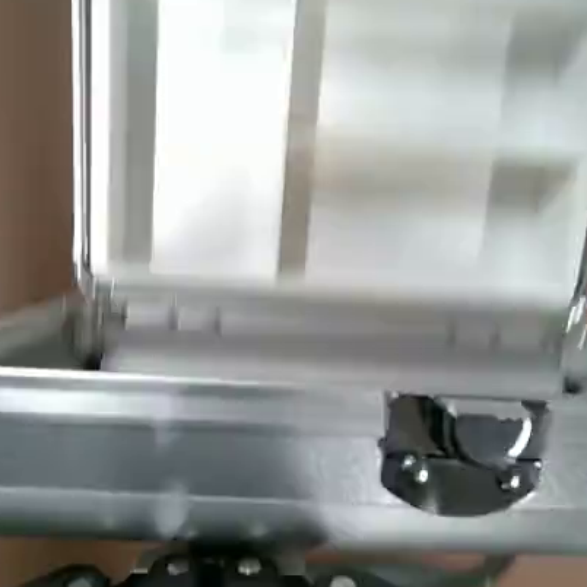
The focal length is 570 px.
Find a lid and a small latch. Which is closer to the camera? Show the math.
Lid: pixel (351, 140), depth ≈ 27.1 cm
Small latch: pixel (460, 457), depth ≈ 10.1 cm
Comparison: 10.1 < 27.1
Answer: small latch
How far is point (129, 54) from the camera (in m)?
0.255
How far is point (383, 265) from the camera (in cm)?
27.8
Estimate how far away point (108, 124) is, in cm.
25.6
